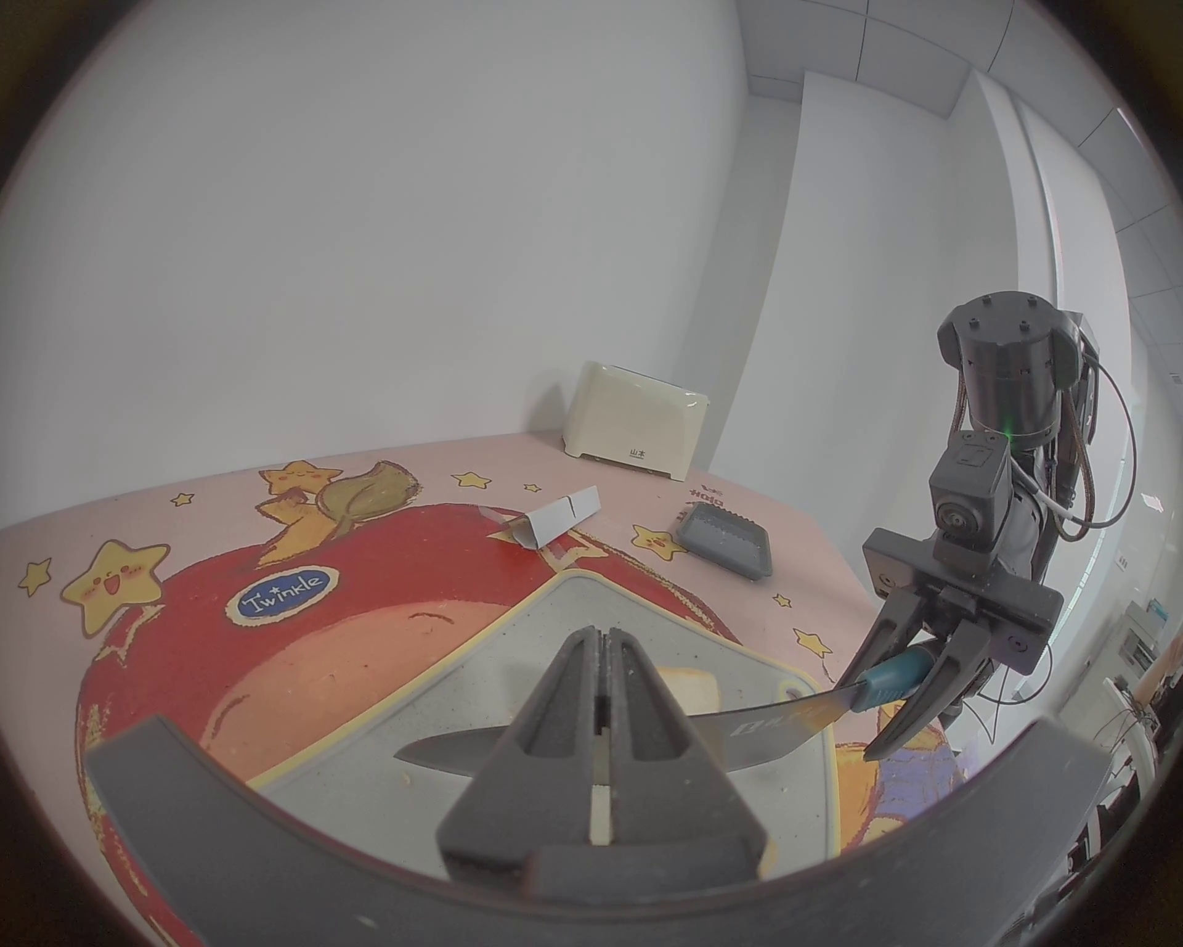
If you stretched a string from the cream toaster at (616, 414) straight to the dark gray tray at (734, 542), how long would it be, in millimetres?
about 271 millimeters

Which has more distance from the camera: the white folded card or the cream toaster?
the cream toaster

